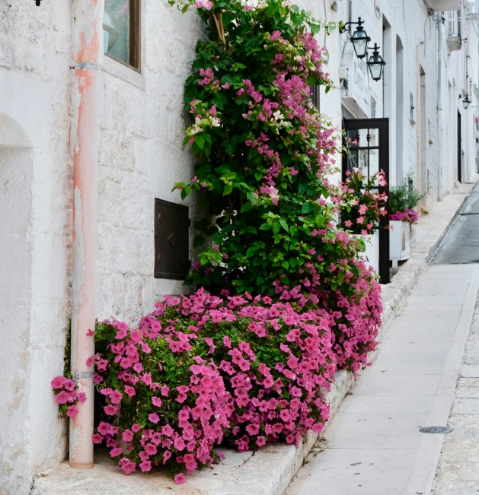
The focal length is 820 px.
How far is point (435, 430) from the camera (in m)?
5.36
